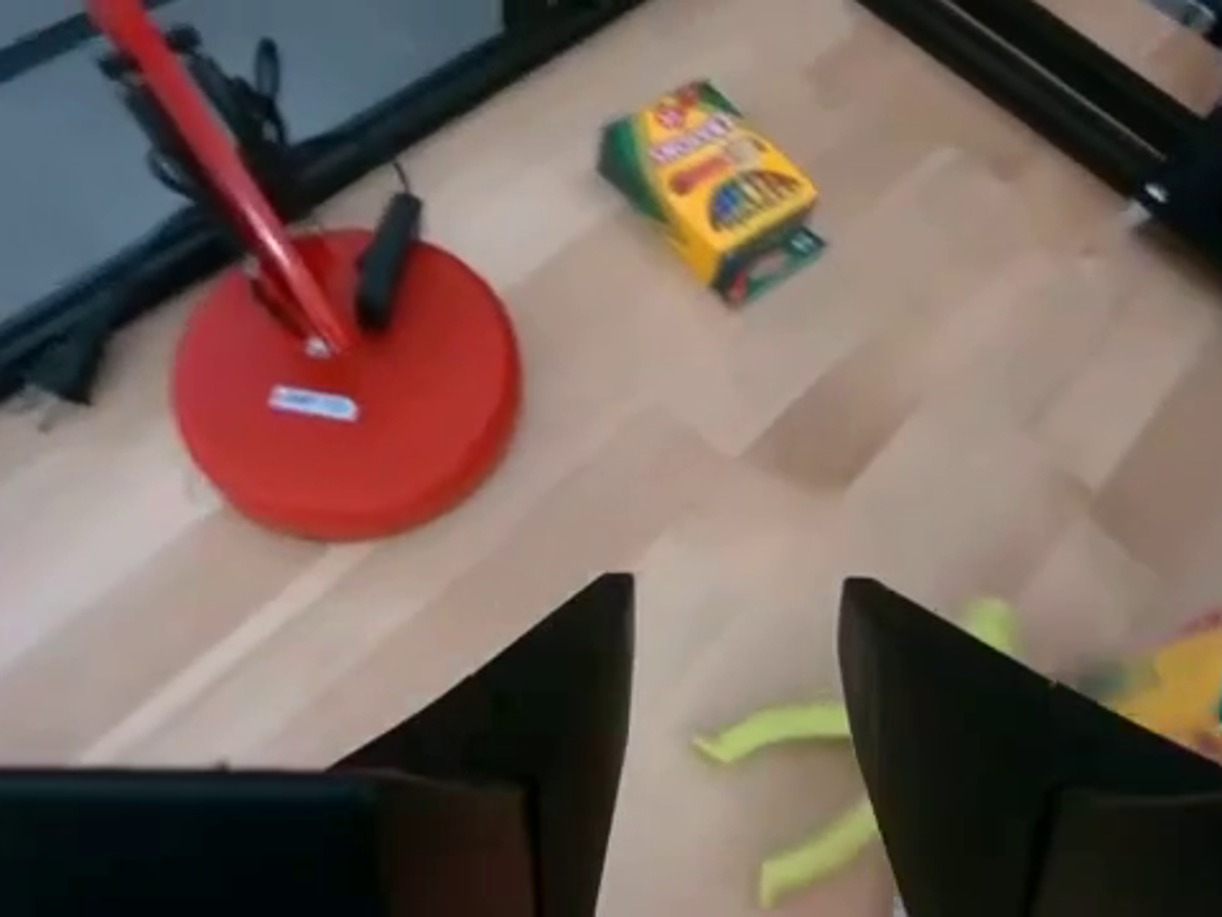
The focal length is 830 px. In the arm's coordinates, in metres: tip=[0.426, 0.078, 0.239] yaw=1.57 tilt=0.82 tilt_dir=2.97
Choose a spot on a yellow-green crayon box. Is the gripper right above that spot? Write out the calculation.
Yellow-green crayon box: pixel (703, 174)
Where the gripper would land: (575, 786)
Error right in the image: about 0.049 m
Error up in the image: about 0.291 m
Image right, in the arm's axes = (cos(yaw), sin(yaw)) = (cos(1.57), sin(1.57)) = (0.001, 1.000)
Image up, in the arm's axes = (-sin(yaw), cos(yaw)) = (-1.000, 0.001)
Move = error right * image right + error up * image up = 0.049 * (0.001, 1.000) + 0.291 * (-1.000, 0.001) = (-0.291, 0.049) m
Goal = tip + move = (0.426, 0.078) + (-0.291, 0.049) = (0.135, 0.127) m
Distance to move = sqrt((-0.291)^2 + 0.049^2) = 0.295 m
Lined up (within 0.02 m)? 0.295 >= 0.02, so no
